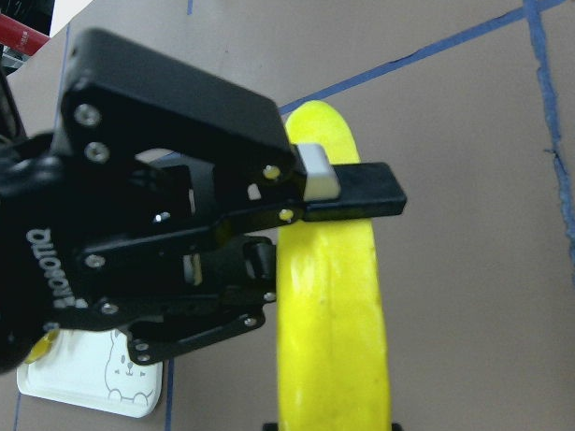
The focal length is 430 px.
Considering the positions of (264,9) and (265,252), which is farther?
(264,9)

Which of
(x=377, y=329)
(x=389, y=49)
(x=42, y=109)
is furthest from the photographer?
(x=42, y=109)

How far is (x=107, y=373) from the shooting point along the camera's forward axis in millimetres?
555

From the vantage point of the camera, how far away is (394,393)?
320 millimetres

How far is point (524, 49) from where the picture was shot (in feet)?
1.01

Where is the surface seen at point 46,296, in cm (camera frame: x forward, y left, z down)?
(14.0, 7.8, 2.6)

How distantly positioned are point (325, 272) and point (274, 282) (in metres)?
0.04

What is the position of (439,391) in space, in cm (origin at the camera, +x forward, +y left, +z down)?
(30.1, -10.6, 12.3)

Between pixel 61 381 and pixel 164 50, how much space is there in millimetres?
501

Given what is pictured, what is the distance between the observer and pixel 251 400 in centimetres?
40.5

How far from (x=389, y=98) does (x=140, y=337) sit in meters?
0.29

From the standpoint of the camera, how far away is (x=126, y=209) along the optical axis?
125mm

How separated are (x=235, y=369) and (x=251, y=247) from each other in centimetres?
29.3

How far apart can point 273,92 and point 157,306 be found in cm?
35.7

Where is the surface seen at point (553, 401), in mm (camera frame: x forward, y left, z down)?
(258, -160, 112)

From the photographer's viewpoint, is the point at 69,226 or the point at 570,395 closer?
the point at 69,226

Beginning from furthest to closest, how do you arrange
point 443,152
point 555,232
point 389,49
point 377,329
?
point 389,49 → point 443,152 → point 555,232 → point 377,329

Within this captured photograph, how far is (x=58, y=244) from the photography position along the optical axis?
0.418 feet

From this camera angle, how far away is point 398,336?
32.7cm

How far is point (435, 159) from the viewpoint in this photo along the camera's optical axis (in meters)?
0.34

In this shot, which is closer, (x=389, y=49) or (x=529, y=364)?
(x=529, y=364)

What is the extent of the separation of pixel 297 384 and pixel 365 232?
5.0 cm

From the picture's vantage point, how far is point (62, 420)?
0.61m
